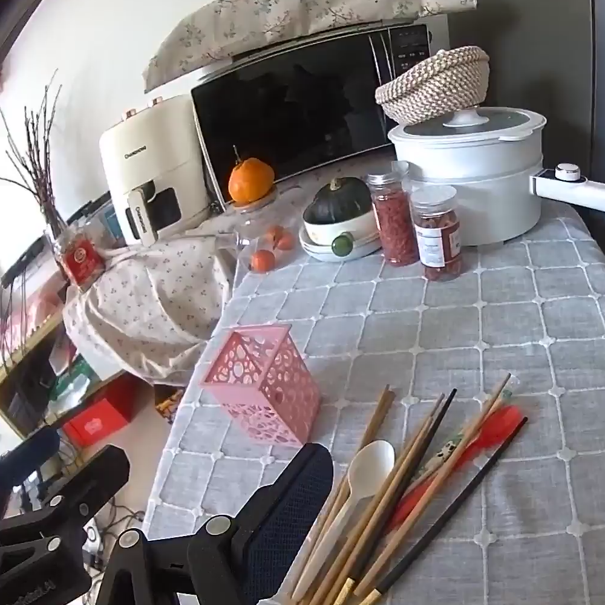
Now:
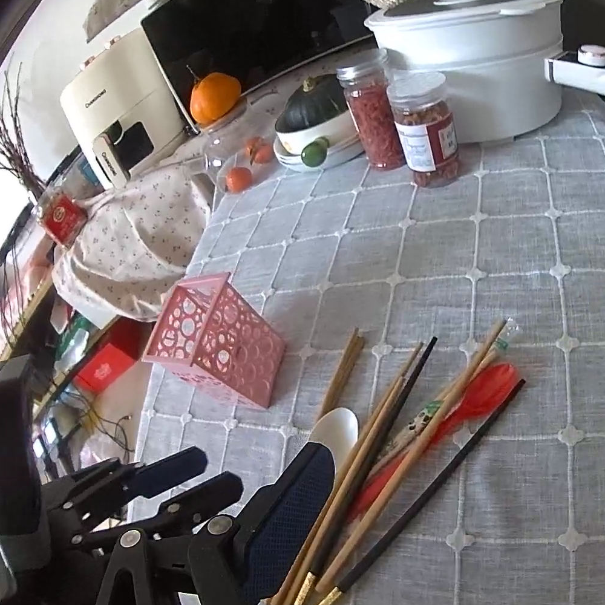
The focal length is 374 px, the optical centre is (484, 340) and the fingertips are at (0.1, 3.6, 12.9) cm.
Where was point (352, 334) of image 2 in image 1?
[384, 389]
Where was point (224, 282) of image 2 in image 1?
[285, 331]
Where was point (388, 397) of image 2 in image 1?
[418, 434]
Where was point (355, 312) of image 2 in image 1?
[383, 374]
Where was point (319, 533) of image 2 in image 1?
[359, 544]
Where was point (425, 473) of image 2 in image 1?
[452, 490]
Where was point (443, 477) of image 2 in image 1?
[467, 491]
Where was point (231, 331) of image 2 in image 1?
[287, 373]
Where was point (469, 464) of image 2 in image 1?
[488, 480]
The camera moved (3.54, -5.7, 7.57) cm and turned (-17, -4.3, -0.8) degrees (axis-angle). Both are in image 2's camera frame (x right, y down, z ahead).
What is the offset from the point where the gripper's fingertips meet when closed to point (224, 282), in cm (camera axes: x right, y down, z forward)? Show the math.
Match in image 1: (285, 331)
Lens distortion: too large to triangulate
Depth ≈ 21.8 cm
Right of the camera ≈ -18.6 cm
Down from the camera ≈ -4.2 cm
From the fingertips = (right, down, depth) − fingertips = (-18.6, -4.2, 21.8) − (0.1, 3.6, 12.9) = (-18.7, -7.8, 8.9) cm
Would closing now pinch that exact spot? no
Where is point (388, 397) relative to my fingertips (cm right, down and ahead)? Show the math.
Match in image 1: (418, 434)
Lens distortion: small
Without the rotation = (418, 434) rotated by (17, 4.3, 0.8) degrees = (448, 320)
Shift in y = 320 − 397 = -77 px
Pixels from centre = 320 − 340 = -20 px
Depth = (focal length × move down − pixels from centre × move ahead) / shift = (374 × (-5.7) − (-20) × 7.57) / (-77) = (-2131.8 − (-151.4)) / (-77) = -1980.4 / (-77) = 25.7 cm
Right of the camera ≈ -6.8 cm
Down from the camera ≈ 4.0 cm
From the fingertips = (right, down, depth) − fingertips = (-6.8, 4.0, 25.7) − (0.1, 3.6, 12.9) = (-6.9, 0.4, 12.8) cm
Would closing now pinch that exact spot? no
